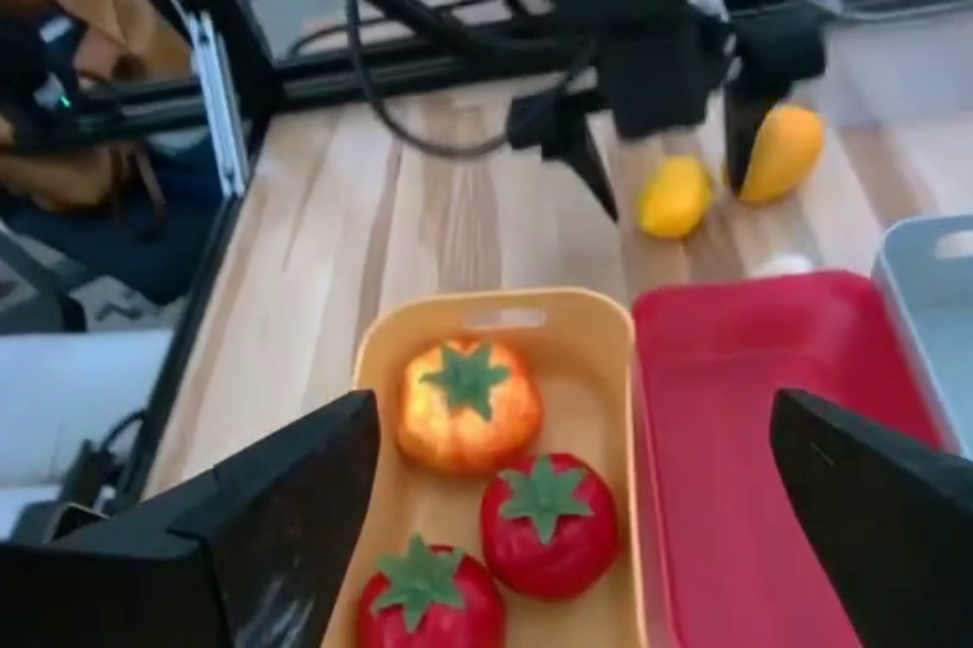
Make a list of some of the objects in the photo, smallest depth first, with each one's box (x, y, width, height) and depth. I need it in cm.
red tomato: [357, 536, 149, 112]; 25.7 cm
red tomato: [480, 454, 138, 145]; 26.7 cm
red plastic bin: [633, 271, 305, 377]; 30.4 cm
orange persimmon: [396, 340, 146, 134]; 30.7 cm
orange plastic bin: [323, 289, 325, 359]; 34.4 cm
yellow lemon: [637, 157, 75, 82]; 40.1 cm

